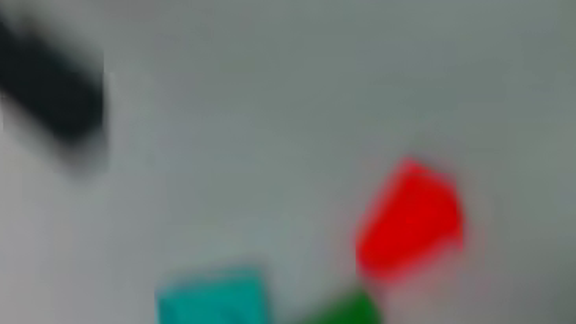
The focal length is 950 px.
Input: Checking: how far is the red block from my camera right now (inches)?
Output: 11.2 inches.
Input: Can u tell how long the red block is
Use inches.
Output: 1.4 inches.
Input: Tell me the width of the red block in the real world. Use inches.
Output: 0.9 inches.
